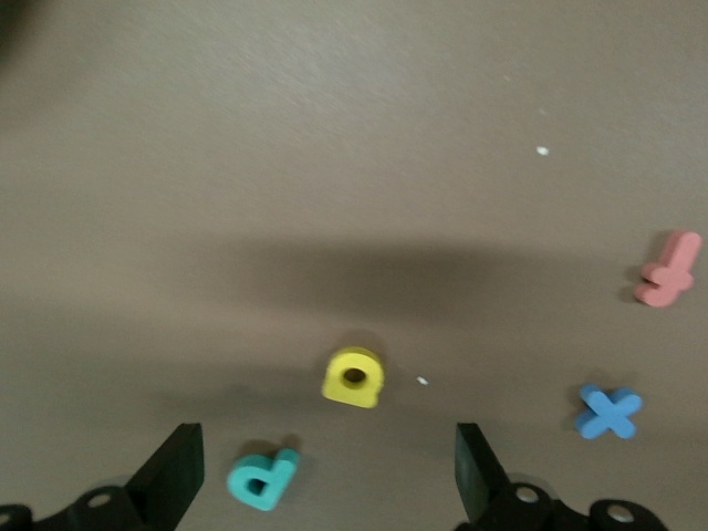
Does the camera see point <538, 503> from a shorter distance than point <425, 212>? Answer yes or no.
Yes.
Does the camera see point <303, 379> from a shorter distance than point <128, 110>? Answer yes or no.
No.
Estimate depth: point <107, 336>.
Measured from the camera, point <107, 336> is 19.0 centimeters away.
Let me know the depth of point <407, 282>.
Seen from the camera, point <407, 282> lies at a depth of 18.3 centimeters.
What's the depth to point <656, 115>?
Relative to the camera, point <656, 115> sits at a depth of 16.6 centimeters.
